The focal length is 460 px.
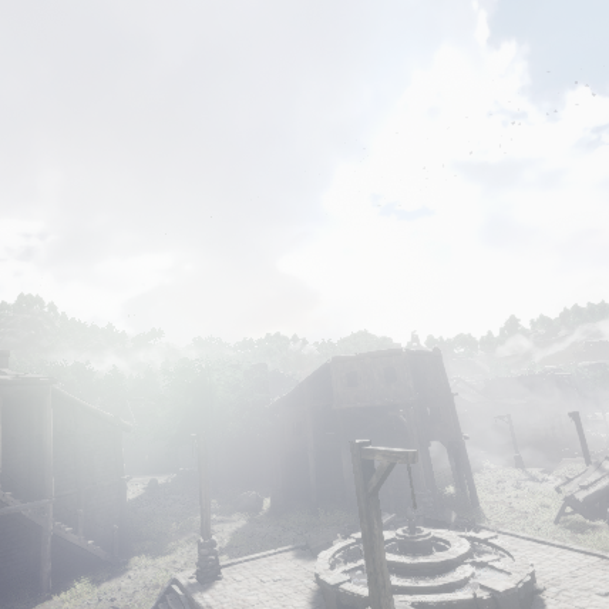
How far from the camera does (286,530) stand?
2736 cm

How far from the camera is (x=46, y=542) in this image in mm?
20188

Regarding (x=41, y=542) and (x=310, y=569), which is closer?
(x=310, y=569)

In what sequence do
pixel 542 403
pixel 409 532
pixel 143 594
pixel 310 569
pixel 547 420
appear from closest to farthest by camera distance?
pixel 409 532 < pixel 310 569 < pixel 143 594 < pixel 547 420 < pixel 542 403

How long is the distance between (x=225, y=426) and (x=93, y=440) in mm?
14451

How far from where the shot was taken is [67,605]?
18321 mm

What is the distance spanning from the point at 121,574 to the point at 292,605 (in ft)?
40.7

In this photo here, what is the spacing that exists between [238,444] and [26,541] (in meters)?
24.1

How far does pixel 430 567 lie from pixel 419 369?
1848 centimetres

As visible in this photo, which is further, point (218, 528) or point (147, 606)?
point (218, 528)

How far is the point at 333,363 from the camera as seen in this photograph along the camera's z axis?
29575 mm

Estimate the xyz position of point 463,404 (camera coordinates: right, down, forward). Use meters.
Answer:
(20.13, 12.94, 61.61)

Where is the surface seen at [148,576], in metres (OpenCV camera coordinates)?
(-7.18, 12.38, 20.91)

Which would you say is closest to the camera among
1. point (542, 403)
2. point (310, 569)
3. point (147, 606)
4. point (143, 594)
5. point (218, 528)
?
point (310, 569)

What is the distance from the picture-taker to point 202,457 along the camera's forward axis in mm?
16756

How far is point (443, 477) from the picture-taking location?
40504 mm

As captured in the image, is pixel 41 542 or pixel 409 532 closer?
pixel 409 532

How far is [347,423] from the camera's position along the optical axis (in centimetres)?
3082

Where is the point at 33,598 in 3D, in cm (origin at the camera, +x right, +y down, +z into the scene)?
(-1156, 1246, 1915)

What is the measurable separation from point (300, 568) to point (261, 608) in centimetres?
318

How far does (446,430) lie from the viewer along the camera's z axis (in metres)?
29.8

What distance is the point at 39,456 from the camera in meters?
22.7

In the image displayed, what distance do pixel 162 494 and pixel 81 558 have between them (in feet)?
46.6
